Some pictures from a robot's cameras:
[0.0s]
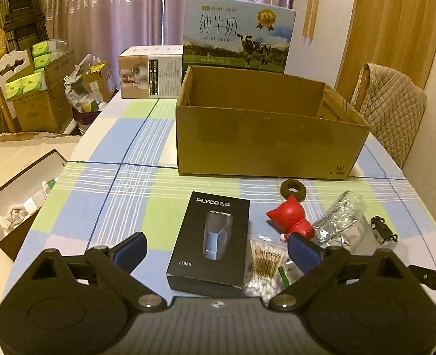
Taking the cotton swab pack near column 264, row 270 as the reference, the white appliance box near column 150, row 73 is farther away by 31.8cm.
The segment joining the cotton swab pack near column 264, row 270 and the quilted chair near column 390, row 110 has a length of 90.0cm.
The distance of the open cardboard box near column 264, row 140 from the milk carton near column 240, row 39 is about 32.2cm.
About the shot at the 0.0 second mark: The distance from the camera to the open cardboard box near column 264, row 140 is 35.2cm.
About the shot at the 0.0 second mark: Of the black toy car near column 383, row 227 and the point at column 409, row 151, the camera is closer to the black toy car near column 383, row 227.
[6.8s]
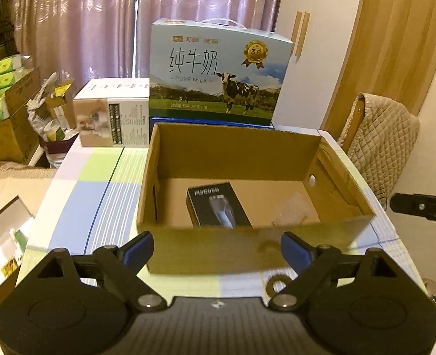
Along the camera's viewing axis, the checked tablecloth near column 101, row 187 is 42.2cm out.
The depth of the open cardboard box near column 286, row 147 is 44.3cm.
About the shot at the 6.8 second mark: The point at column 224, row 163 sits 45.6cm from the camera.
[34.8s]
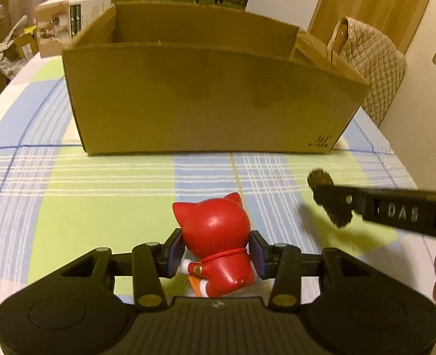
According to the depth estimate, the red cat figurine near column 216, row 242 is 12.8cm from the camera.
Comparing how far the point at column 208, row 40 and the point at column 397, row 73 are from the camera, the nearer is the point at column 208, row 40.
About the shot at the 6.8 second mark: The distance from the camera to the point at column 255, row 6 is 105.0cm.
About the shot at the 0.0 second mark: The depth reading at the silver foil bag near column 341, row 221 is 24.7cm.
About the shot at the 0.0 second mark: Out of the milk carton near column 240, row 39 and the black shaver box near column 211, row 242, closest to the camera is the black shaver box.
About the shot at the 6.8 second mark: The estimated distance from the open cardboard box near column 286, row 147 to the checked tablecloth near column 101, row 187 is 38.1cm.
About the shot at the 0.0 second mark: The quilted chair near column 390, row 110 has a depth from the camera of 72.0cm.
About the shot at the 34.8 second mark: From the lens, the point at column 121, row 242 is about 18.6cm away.
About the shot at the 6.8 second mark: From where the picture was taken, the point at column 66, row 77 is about 123.6cm away.
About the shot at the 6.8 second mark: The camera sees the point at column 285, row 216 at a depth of 43.3cm.
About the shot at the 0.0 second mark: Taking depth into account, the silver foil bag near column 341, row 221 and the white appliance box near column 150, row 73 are 56.9cm apart.
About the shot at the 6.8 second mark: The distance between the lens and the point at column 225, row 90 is 44.3cm.
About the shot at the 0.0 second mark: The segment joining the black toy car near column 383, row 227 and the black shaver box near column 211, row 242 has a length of 29.1cm.
